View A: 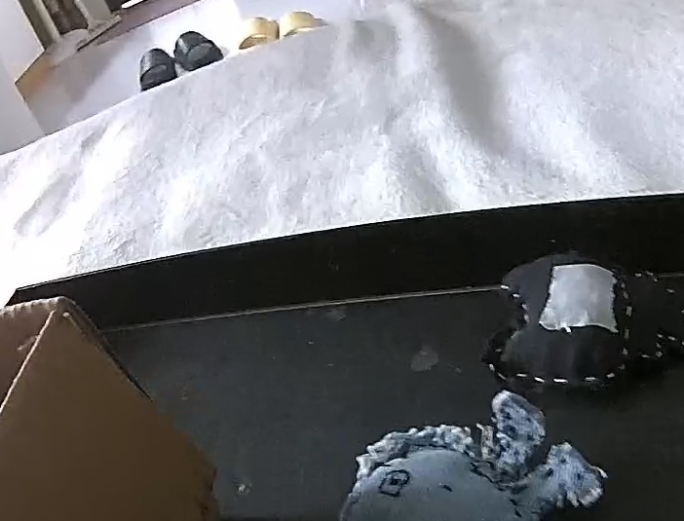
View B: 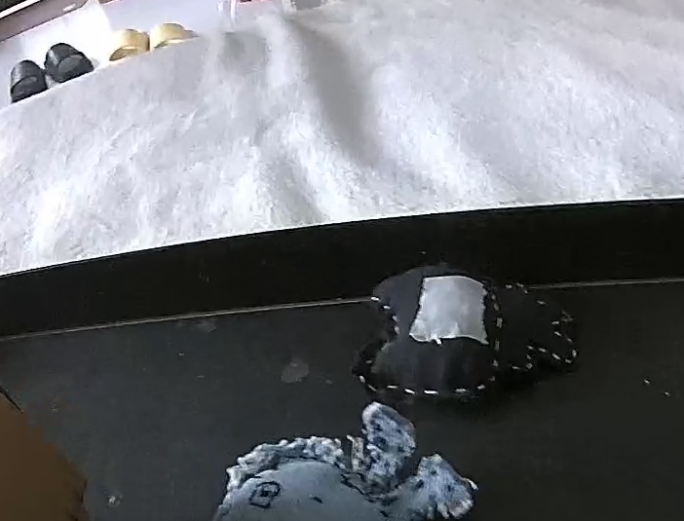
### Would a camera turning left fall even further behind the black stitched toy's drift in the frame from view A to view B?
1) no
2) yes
1)

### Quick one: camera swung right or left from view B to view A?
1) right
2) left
2)

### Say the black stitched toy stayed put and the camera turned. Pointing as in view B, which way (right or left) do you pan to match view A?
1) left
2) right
1)

